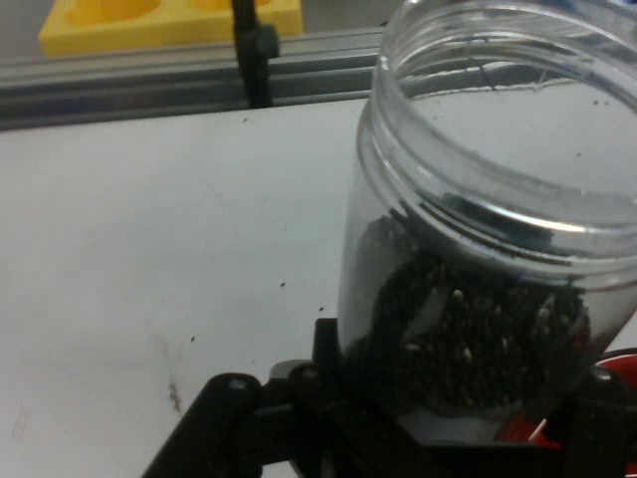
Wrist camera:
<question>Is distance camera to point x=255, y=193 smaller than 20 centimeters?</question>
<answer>No</answer>
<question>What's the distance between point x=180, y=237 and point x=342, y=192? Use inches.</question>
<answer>4.8</answer>
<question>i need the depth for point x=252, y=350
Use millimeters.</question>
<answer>366</answer>
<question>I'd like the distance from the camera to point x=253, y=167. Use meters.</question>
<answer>0.477</answer>
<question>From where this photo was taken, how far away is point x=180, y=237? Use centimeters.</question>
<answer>43.3</answer>
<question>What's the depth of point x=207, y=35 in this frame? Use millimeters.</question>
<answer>681</answer>
